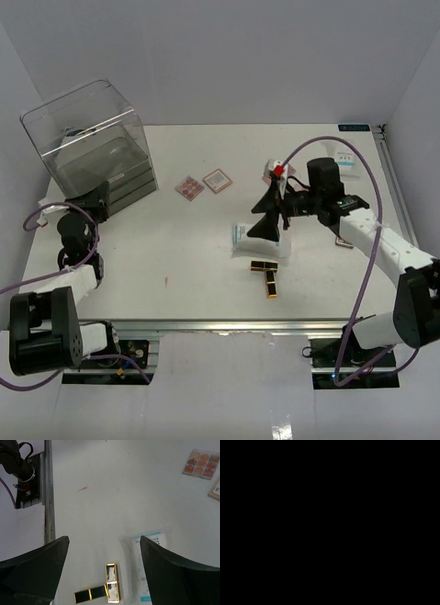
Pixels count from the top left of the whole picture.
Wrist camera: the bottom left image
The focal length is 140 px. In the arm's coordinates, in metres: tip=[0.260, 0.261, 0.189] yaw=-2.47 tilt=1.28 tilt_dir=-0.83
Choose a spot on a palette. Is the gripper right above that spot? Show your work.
Palette: at (201, 467)
Spot straight below the gripper: (125, 559)
Gap right in the image ≈ 0.196 m
Gap up in the image ≈ 0.212 m
Image right, in the arm's axes = (cos(yaw), sin(yaw)) = (cos(-2.47), sin(-2.47)) = (-0.783, -0.622)
Image up, in the arm's axes = (-sin(yaw), cos(yaw)) = (0.622, -0.783)
Move = gap right · image right + gap up · image up = 0.196 · (-0.783, -0.622) + 0.212 · (0.622, -0.783) = (-0.022, -0.288) m
Target = tip + move = (0.260, 0.261) + (-0.022, -0.288) = (0.238, -0.027) m
Length of the move = √((-0.022)² + (-0.288)²) = 0.289 m
Lined up (within 0.02 m)? 0.289 ≥ 0.02, so no
